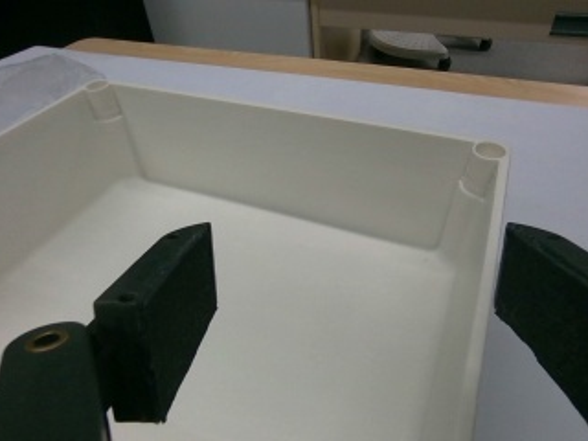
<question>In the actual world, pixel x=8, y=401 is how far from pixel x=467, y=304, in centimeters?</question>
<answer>About 14.7 cm, straight-line.</answer>
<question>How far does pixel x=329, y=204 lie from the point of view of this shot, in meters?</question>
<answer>Pixel x=329, y=204 sits about 0.274 m away.</answer>
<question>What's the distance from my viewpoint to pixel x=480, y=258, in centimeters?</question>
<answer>Its depth is about 15.9 cm.</answer>
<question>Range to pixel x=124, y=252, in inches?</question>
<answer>Somewhere near 11.1 in.</answer>
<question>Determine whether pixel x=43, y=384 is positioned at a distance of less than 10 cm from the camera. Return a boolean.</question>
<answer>True</answer>
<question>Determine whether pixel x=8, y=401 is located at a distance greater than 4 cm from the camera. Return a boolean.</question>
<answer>True</answer>
